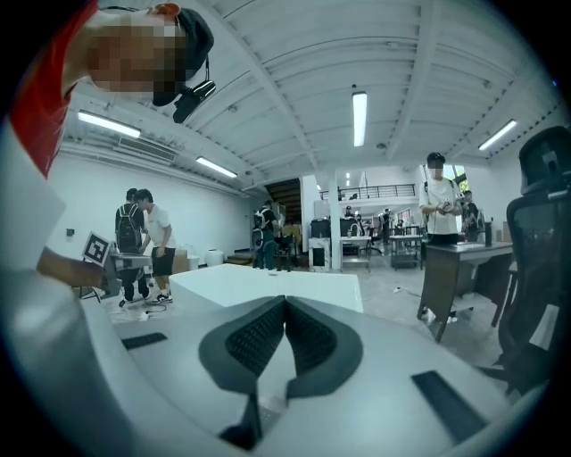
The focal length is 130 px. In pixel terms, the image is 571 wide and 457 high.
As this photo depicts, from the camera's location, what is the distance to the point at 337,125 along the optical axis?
2.090 m

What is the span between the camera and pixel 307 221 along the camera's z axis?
13.752 feet

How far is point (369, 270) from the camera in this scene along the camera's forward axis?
2.902 meters

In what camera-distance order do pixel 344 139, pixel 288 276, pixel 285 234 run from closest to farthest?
1. pixel 288 276
2. pixel 344 139
3. pixel 285 234

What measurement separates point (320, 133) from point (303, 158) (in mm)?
1034

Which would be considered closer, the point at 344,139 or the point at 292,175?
the point at 344,139

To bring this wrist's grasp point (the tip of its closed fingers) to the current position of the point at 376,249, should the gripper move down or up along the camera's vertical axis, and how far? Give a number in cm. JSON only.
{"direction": "down", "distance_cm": 51.2}

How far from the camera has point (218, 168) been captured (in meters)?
2.888

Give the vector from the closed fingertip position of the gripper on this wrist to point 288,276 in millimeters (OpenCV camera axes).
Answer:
(23, 378, 1121)

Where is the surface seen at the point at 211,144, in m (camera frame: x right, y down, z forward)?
(-1.578, -1.816, 2.340)

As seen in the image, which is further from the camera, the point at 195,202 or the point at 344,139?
the point at 195,202

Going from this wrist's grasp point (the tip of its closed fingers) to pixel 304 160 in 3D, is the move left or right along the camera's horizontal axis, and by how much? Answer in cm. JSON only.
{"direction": "right", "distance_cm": 49.8}

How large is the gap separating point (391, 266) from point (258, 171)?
4.665 meters

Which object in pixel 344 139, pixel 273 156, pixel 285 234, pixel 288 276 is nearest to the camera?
pixel 288 276

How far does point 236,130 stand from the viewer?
2.181 m

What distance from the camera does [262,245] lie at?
3103 millimetres

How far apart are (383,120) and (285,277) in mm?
3095

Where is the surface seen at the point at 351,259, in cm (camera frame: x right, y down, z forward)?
(165.2, 74.5, 324.5)

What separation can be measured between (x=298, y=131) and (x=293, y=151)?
924mm

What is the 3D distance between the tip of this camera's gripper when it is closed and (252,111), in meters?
2.668

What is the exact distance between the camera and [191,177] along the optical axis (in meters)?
3.083

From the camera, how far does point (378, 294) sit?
170.4 centimetres

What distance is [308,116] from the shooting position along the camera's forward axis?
6.317ft

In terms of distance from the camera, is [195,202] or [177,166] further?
[195,202]

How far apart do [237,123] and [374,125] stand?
258.0cm

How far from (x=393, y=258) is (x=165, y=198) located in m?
6.164

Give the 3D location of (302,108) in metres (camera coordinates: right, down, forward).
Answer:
(0.260, -1.989, 1.748)
